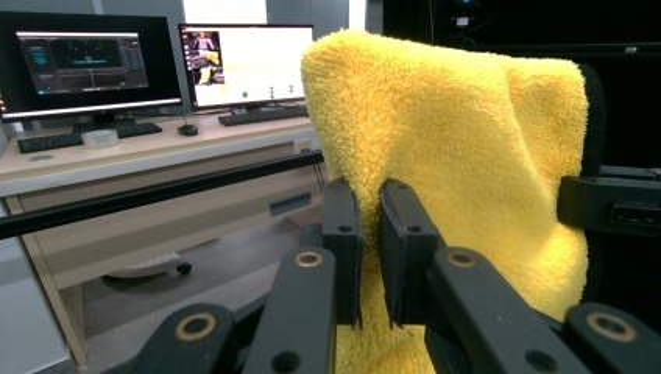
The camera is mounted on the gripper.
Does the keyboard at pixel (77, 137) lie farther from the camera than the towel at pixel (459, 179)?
Yes.

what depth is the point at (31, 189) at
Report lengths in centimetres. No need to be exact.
94 centimetres.

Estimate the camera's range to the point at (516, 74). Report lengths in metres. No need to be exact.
0.15 metres.

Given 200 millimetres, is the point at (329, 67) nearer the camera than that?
Yes.

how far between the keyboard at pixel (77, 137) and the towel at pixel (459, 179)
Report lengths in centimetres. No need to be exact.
142 centimetres.

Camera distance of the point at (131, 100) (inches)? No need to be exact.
54 inches.

